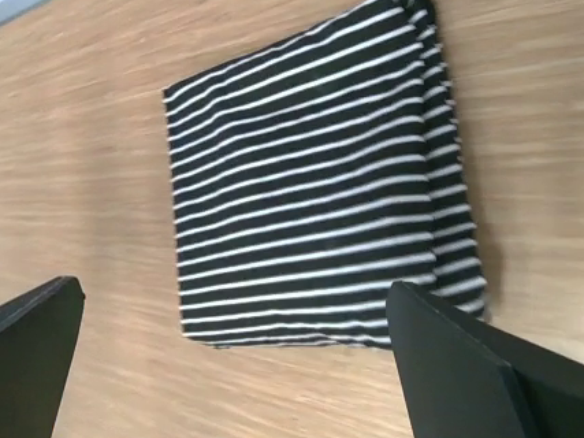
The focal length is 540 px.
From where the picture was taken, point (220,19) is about 14.4 in away.
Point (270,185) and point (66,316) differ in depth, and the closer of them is point (66,316).
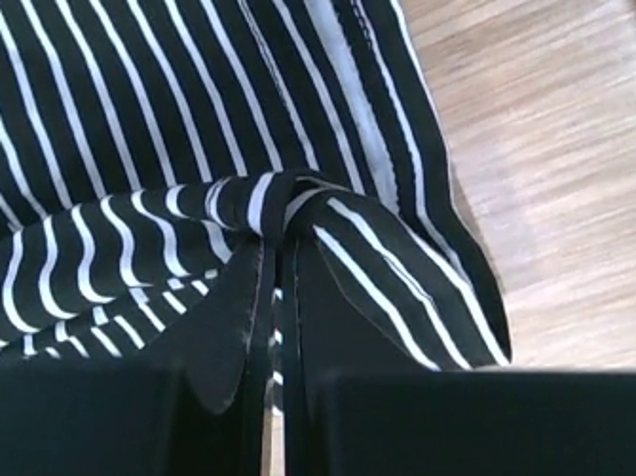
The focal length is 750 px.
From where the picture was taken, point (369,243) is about 7.2 in away.
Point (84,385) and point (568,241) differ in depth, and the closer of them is point (84,385).
